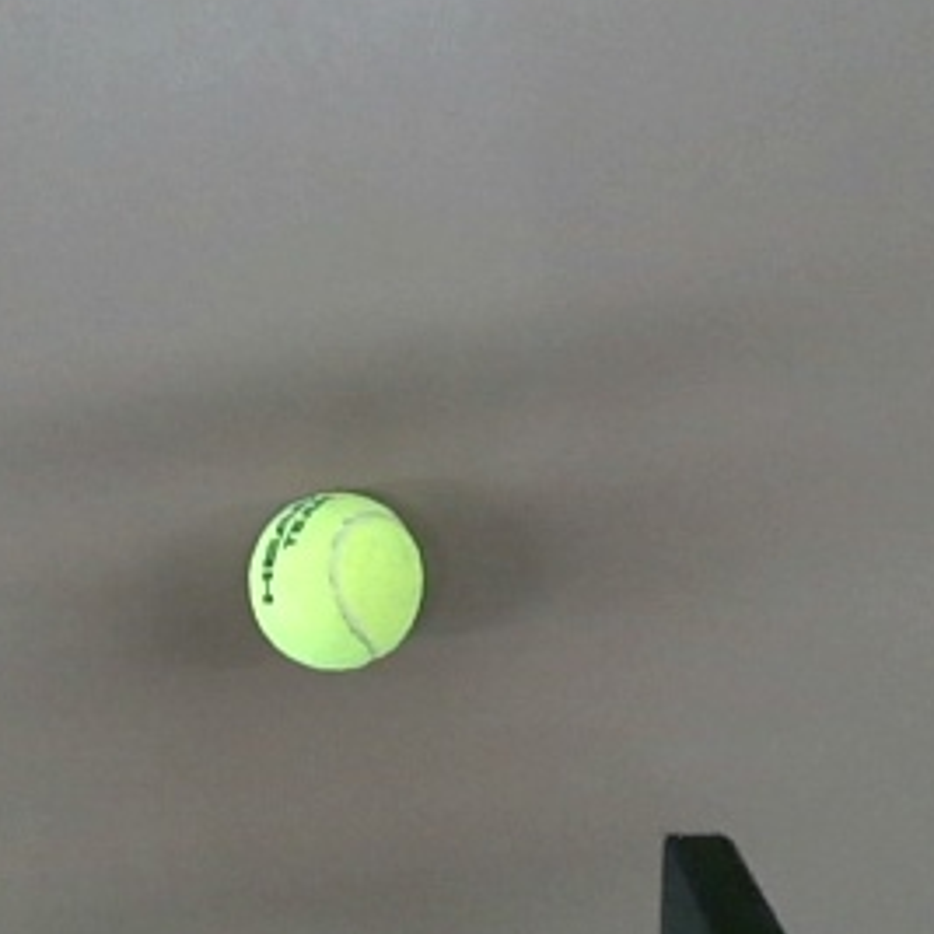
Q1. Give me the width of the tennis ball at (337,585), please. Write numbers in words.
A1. seven centimetres

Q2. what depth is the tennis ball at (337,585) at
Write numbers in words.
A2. forty-nine centimetres

